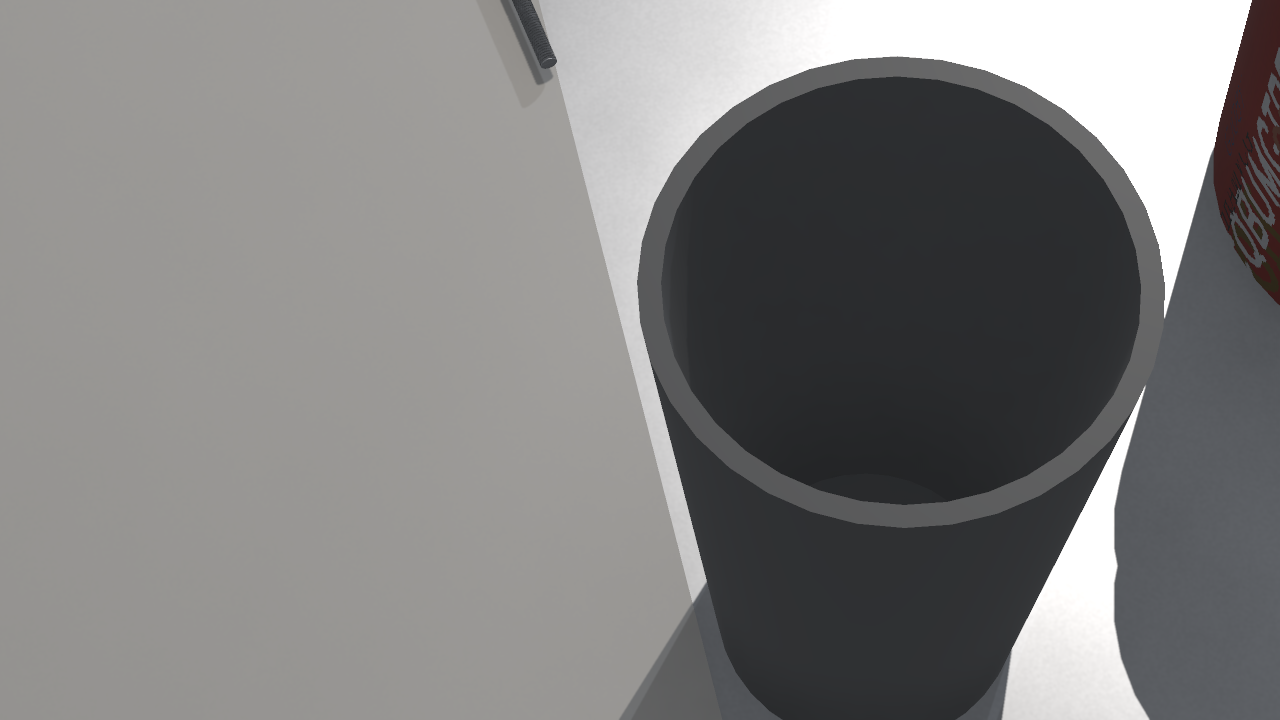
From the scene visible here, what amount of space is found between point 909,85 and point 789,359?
0.065 metres

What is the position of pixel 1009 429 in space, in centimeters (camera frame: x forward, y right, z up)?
(49.2, 5.4, -1.0)

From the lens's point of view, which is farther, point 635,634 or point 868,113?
point 635,634

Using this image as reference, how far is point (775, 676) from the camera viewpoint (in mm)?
492

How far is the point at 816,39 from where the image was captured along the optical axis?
1.853 ft

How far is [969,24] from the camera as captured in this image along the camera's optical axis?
1.855ft

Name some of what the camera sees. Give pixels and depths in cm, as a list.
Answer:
- bolt (535,33): 56.1 cm

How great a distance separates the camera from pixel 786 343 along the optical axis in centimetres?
48.6

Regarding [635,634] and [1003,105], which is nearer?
[1003,105]

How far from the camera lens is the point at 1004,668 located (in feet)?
1.694

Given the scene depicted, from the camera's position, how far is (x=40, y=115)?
1.841 ft

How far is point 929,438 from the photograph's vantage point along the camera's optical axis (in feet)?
1.681

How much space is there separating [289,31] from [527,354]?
2.86 inches

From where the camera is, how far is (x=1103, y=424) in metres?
0.414

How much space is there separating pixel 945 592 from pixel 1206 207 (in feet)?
0.444

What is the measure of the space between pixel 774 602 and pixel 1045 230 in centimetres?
6.1

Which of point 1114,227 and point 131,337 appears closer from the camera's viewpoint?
point 1114,227

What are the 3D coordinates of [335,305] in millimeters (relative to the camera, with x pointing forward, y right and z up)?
(545, -49, 9)
